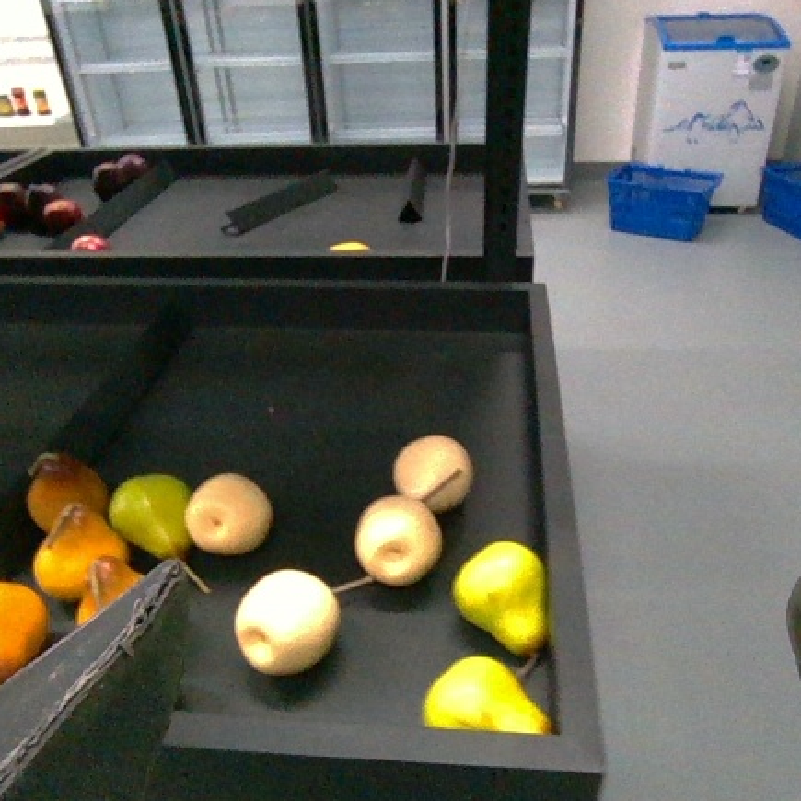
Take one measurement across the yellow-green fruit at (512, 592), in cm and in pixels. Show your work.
Actual size ≈ 7.0 cm
Endpoints: (486, 629), (538, 557)
Size in the image = sqrt((538 - 486)^2 + (629 - 557)^2) = 89 px
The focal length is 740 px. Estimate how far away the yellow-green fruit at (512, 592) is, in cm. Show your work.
Distance = focal length * actual size / size in the image = 740 * 7.0 / 89 = 58.2 cm
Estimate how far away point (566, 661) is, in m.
0.483
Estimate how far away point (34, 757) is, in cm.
6.7
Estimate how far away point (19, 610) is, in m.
0.573
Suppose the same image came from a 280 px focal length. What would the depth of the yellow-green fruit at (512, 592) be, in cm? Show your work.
Distance = focal length * actual size / size in the image = 280 * 7.0 / 89 = 22.0 cm
